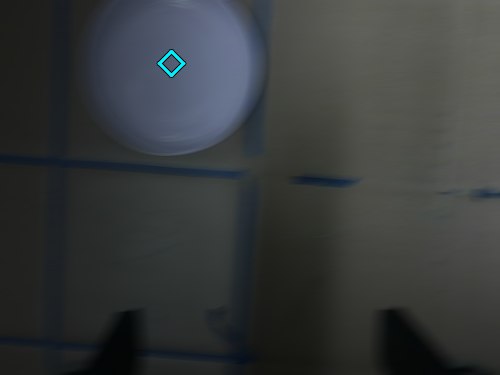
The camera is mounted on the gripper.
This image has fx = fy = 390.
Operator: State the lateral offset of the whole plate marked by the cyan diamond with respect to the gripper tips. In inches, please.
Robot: Left: 3.3 in
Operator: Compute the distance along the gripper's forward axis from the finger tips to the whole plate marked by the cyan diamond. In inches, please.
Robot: 12.8 in
